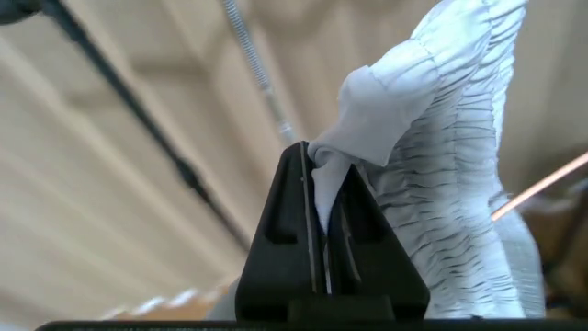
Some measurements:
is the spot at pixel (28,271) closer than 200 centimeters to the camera Yes.
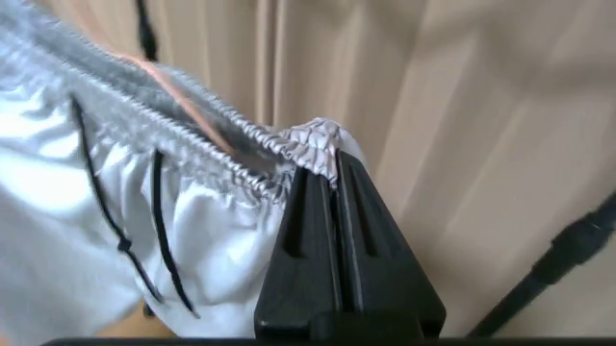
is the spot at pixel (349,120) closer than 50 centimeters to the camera No.
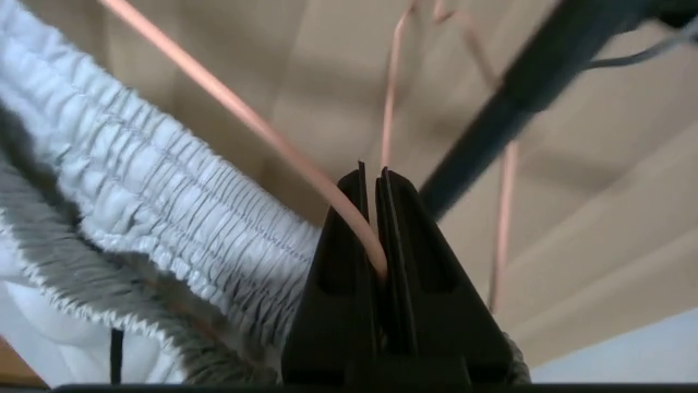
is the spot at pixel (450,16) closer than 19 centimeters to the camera No.
